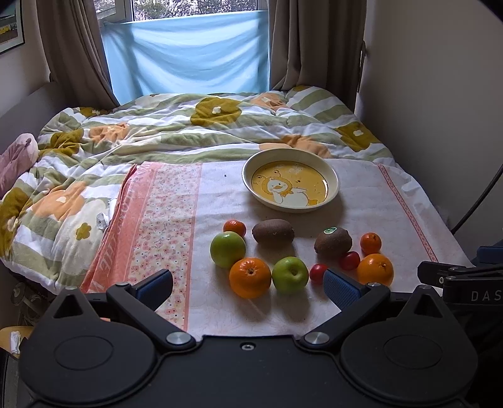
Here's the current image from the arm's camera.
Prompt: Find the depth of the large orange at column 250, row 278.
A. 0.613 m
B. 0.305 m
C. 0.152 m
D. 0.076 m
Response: B. 0.305 m

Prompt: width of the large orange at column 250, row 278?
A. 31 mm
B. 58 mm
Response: B. 58 mm

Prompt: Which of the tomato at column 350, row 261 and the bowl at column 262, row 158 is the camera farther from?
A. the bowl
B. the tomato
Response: A. the bowl

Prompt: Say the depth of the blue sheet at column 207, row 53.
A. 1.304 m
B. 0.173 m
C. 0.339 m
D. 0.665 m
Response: A. 1.304 m

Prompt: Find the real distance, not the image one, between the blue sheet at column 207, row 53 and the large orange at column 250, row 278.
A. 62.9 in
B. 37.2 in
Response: A. 62.9 in

